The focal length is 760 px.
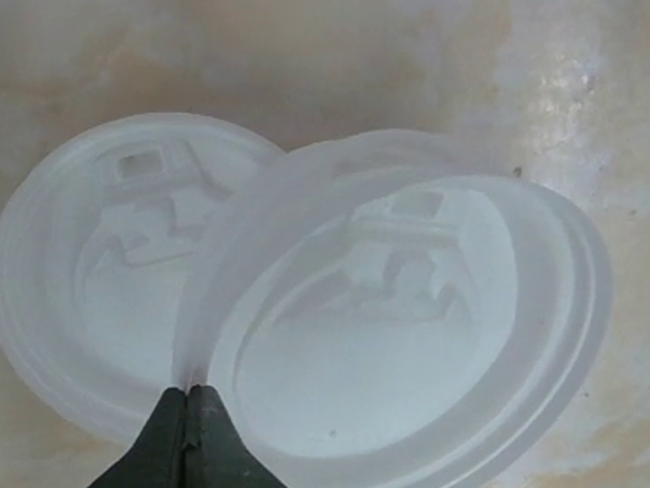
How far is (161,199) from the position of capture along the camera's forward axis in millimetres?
194

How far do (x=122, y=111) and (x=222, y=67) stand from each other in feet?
0.093

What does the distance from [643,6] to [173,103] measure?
0.117m

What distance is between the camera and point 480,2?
0.656ft

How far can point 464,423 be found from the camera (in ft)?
0.610

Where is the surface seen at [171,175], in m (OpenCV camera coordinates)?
(-0.040, -0.018, 0.194)

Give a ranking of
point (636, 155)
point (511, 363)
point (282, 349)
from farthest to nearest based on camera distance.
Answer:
point (636, 155) > point (511, 363) > point (282, 349)

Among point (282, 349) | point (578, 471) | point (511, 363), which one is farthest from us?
point (578, 471)

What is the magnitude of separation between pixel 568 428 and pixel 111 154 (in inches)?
6.20

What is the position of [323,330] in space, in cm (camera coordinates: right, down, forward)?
(-0.1, 1.9, 16.6)

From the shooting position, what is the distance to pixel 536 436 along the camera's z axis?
18.6 centimetres

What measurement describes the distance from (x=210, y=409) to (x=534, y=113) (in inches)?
4.96

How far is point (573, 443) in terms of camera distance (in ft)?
0.799

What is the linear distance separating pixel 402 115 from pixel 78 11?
0.086 meters

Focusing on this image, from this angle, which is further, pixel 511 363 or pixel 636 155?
pixel 636 155

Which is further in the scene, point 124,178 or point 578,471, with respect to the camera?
point 578,471

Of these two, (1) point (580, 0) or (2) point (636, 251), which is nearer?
(1) point (580, 0)

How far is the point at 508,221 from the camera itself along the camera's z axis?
17.2 cm

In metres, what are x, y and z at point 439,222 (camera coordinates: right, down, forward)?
(0.023, -0.004, 0.167)

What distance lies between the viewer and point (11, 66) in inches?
7.41

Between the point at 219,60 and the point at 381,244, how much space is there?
0.223 ft

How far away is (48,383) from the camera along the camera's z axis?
0.666 ft

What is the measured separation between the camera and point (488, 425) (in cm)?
18.5
